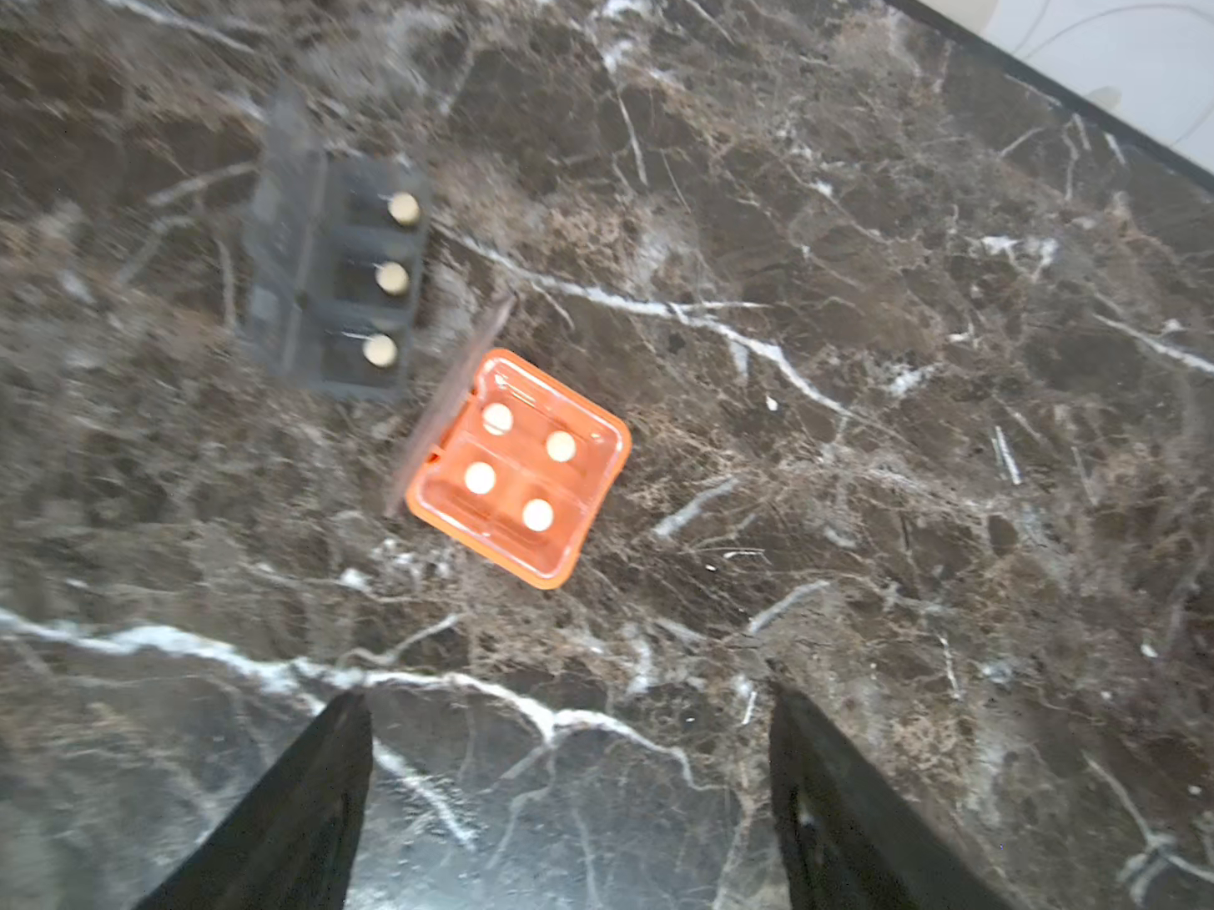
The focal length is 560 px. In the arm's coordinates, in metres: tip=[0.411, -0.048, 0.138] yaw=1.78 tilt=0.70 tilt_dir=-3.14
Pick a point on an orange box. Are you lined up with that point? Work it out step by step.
Orange box: pixel (520, 467)
Spot straight below the gripper: (512, 622)
Offset right in the picture ≈ 0.001 m
Offset up in the picture ≈ 0.055 m
Picture right, in the arm's axes = (cos(yaw), sin(yaw)) = (cos(1.78), sin(1.78)) = (-0.208, 0.978)
Picture up, in the arm's axes = (-sin(yaw), cos(yaw)) = (-0.978, -0.208)
Move = offset right × picture right + offset up × picture up = 0.001 × (-0.208, 0.978) + 0.055 × (-0.978, -0.208) = (-0.054, -0.010) m
Target = tip + move = (0.411, -0.048) + (-0.054, -0.010) = (0.357, -0.058) m
Length of the move = √((-0.054)² + (-0.010)²) = 0.055 m
Lined up (within 0.02 m)? 0.055 ≥ 0.02, so no
